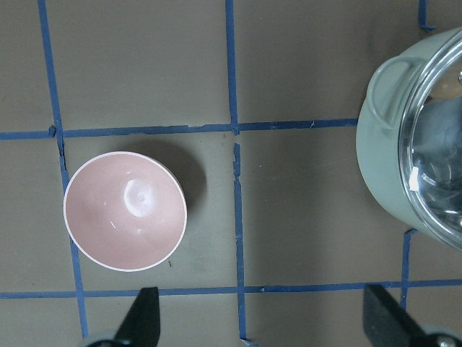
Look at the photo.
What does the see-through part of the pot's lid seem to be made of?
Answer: It seems to be made of clear glass.
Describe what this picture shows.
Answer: A pink bowl and a pale green pot with a clear lid sit on a grey-brown surface marked with a grid of blue lines, with dark gripper fingers at the bottom edge.
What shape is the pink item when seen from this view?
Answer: It looks round, or slightly oval.
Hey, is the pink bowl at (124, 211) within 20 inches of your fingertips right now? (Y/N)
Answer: Y.
